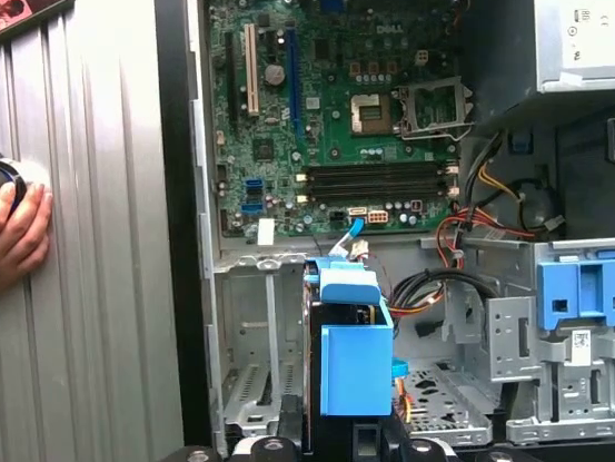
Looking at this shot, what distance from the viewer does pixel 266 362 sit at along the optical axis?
1.505ft

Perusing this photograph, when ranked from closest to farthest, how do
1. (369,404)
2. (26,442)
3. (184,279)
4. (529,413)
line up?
(369,404) < (184,279) < (529,413) < (26,442)

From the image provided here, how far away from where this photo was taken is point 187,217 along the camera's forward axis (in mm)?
291

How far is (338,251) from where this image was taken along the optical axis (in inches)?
15.53

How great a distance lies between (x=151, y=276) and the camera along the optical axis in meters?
0.467

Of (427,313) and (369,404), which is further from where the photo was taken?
(427,313)

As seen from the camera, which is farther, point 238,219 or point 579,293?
point 238,219

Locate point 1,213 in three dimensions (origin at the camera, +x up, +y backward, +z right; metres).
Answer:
(0.017, -0.416, -0.290)

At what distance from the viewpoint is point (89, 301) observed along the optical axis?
0.468 meters

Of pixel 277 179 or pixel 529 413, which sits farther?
pixel 277 179

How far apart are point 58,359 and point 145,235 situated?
16.5 cm

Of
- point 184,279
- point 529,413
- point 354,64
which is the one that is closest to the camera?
point 184,279

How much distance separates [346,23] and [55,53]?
304 mm

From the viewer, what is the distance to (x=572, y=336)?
30.5 centimetres

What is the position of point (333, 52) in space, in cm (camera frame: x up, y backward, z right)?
(17.8, -44.6, 2.6)

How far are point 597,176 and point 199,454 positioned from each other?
1.343 ft

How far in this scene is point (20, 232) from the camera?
0.429 metres

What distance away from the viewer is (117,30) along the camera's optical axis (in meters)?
0.463

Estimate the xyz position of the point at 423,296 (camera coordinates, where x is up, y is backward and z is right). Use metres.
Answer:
(-0.064, -0.427, 0.113)

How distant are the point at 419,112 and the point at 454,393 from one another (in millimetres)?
271

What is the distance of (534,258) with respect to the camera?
0.305 metres

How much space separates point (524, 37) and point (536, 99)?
4.5 centimetres

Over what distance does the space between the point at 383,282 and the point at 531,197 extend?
0.583ft
